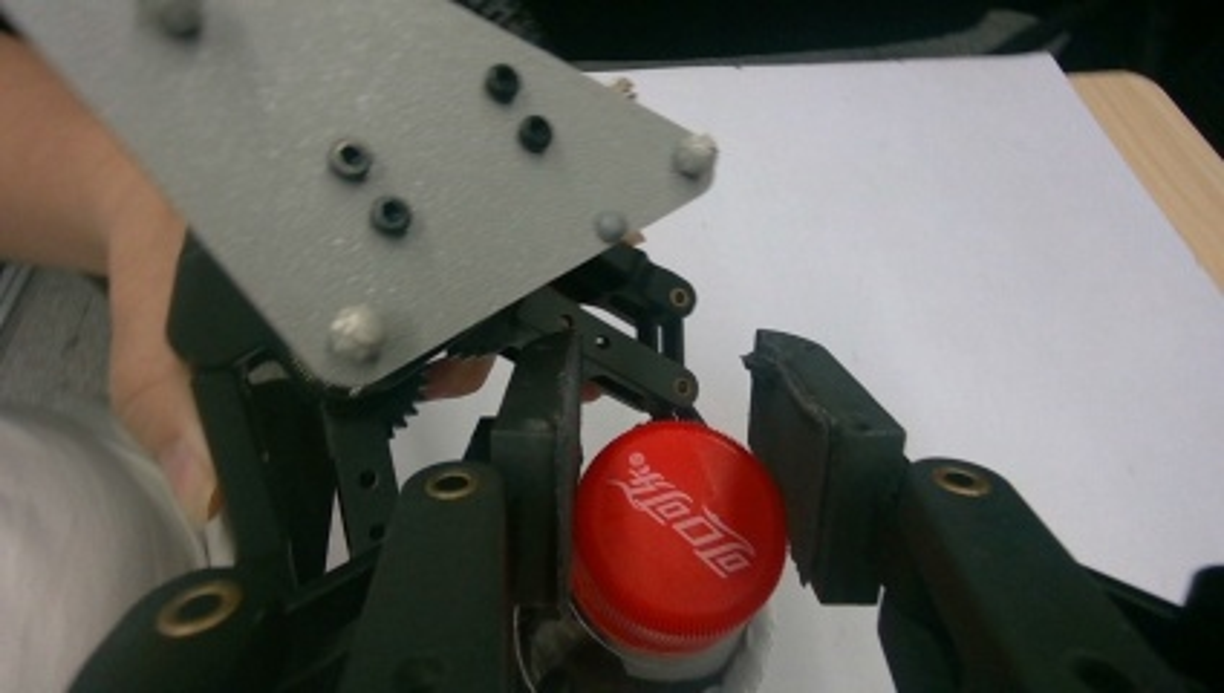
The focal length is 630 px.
the red cap at (676,506) grip opening	1.2 inches.
